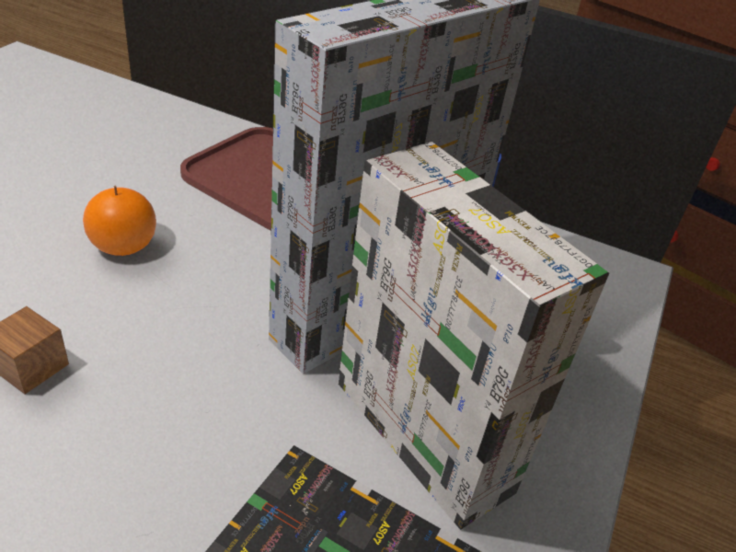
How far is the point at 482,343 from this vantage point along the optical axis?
0.442 metres

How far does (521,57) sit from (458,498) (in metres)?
0.355

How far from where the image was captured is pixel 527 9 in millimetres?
561

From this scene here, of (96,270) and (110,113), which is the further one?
(110,113)

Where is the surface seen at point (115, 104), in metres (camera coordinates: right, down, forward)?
(-0.342, -0.232, 0.969)

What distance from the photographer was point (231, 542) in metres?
0.499

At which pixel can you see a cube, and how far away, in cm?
(29,350), 57.2 cm

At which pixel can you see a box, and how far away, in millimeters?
(459,325), 455 millimeters

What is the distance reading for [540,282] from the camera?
40.4 centimetres

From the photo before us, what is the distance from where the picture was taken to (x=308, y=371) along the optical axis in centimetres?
64.2

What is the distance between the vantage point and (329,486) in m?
0.542

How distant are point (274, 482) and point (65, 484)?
15.4 centimetres

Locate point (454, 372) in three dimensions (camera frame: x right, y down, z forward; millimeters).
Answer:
(57, 64, 477)

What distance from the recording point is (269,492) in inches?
20.95

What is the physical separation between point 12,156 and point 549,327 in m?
0.704

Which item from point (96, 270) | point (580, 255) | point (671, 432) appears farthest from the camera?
point (671, 432)

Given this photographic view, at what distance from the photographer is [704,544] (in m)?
1.278

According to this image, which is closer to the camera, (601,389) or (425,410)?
(425,410)

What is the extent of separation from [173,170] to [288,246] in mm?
352
